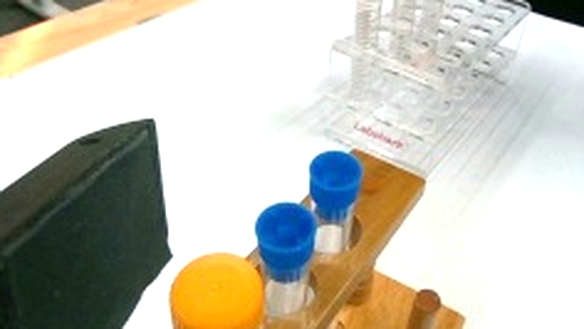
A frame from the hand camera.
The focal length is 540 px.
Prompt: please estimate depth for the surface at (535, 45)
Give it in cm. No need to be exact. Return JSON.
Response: {"estimate_cm": 48}

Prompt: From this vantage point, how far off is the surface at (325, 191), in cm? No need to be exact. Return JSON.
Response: {"estimate_cm": 16}

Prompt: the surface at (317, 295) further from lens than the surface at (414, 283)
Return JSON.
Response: {"estimate": false}

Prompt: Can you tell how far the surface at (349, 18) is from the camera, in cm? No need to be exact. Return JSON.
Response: {"estimate_cm": 51}

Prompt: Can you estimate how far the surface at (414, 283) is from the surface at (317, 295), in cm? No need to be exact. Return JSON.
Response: {"estimate_cm": 12}

